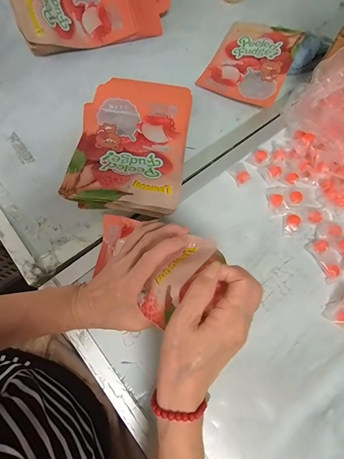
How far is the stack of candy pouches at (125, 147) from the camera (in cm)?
45.6
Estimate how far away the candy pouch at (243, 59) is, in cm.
55.5
